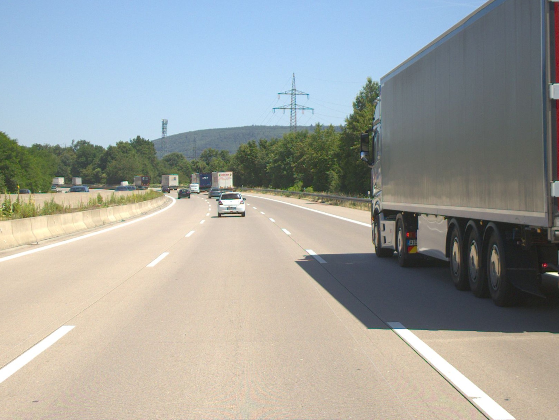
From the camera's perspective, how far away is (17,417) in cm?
796

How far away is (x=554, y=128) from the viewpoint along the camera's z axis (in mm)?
12105

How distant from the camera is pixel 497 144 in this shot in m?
15.7

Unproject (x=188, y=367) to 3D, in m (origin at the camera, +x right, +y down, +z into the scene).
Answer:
(-0.78, 1.33, 10.17)

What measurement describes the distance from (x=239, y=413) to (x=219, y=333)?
452 cm

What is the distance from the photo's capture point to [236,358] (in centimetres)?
1070

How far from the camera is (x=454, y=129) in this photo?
18794 mm

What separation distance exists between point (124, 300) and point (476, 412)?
926 centimetres

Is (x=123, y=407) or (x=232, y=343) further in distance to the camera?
(x=232, y=343)

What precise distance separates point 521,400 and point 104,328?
5879 millimetres

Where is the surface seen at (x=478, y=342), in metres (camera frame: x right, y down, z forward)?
(1.96, 1.30, 11.84)

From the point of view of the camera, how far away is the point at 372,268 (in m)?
22.5

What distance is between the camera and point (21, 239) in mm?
36555

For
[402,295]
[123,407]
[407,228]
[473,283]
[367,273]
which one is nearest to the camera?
[123,407]

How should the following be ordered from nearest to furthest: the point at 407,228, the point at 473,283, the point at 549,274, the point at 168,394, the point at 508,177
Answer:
the point at 168,394
the point at 549,274
the point at 508,177
the point at 473,283
the point at 407,228

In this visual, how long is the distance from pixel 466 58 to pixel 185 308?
5687 mm

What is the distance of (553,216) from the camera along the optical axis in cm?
1298

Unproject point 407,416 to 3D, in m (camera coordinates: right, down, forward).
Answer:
(0.86, 1.37, 8.05)

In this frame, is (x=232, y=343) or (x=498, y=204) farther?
(x=498, y=204)

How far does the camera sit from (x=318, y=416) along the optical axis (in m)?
7.92

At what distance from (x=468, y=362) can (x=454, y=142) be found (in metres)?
8.76

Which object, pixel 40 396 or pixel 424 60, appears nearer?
pixel 40 396

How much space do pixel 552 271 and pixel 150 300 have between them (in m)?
5.68
